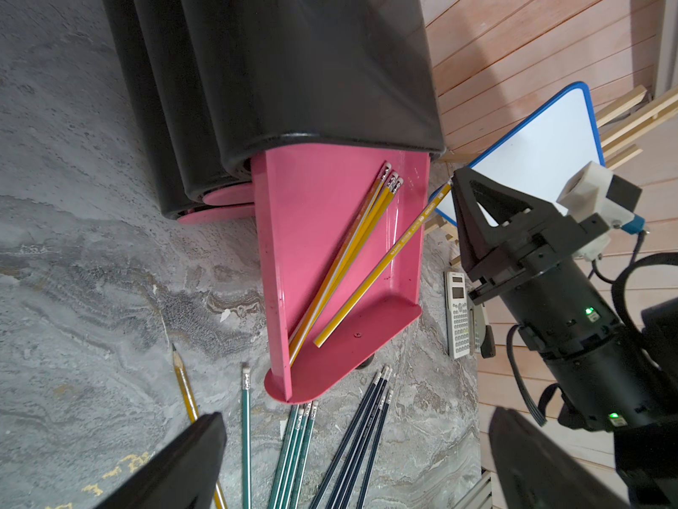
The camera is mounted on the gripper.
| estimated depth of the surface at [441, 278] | 57.8 cm. |
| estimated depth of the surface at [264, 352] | 30.1 cm. |
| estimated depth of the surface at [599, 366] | 16.2 cm. |
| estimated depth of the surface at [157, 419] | 23.5 cm. |
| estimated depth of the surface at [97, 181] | 22.8 cm. |
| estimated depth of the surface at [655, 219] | 51.3 cm. |
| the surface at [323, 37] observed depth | 14.6 cm. |
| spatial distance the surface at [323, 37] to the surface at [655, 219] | 72.4 cm. |
